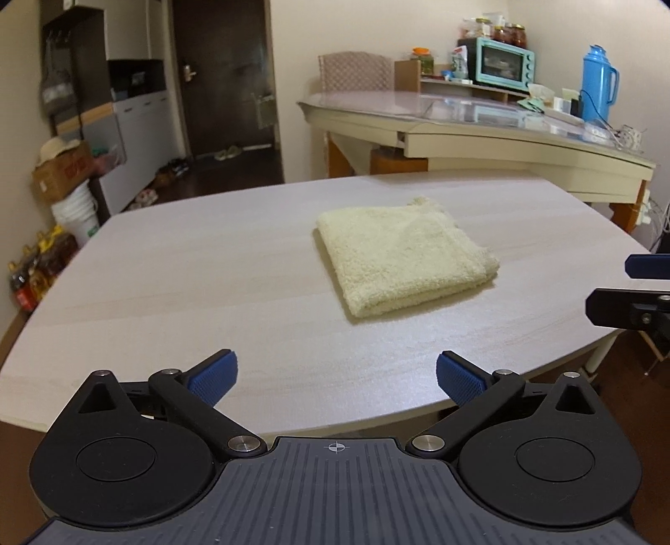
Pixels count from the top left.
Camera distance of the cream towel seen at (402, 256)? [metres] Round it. 0.25
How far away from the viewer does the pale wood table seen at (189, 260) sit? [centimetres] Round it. 30
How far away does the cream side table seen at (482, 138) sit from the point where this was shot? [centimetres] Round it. 46
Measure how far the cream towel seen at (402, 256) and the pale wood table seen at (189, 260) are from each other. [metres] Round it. 0.21
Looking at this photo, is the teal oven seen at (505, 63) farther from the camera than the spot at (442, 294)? Yep.
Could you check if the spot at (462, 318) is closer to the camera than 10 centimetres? Nope.
